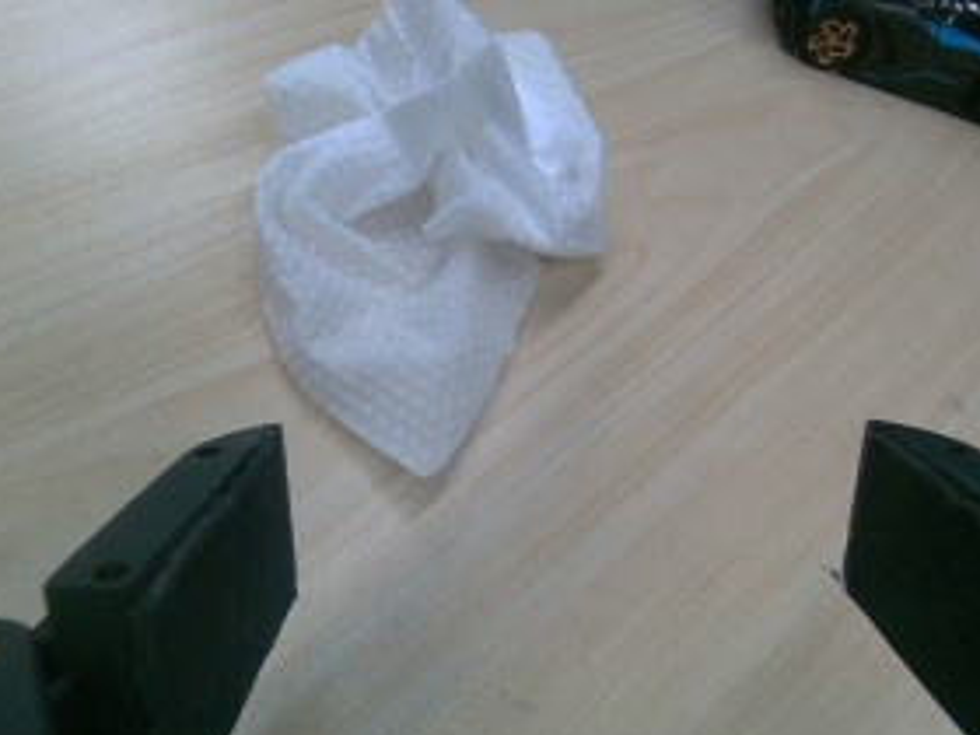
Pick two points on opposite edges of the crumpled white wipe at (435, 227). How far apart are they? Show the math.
Real size ≈ 7.6 cm
Edges: (275, 110), (529, 295)
Apparent size = sqrt((529 - 275)^2 + (295 - 110)^2) = 314 px
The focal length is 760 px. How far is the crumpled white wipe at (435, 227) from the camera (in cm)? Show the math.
Depth = focal length * real size / apparent size = 760 * 7.6 / 314 = 18.4 cm
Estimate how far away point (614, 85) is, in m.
0.246
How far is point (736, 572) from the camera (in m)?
0.162
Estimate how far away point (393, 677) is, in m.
0.135
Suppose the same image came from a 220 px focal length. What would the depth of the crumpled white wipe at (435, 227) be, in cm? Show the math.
Depth = focal length * real size / apparent size = 220 * 7.6 / 314 = 5.3 cm
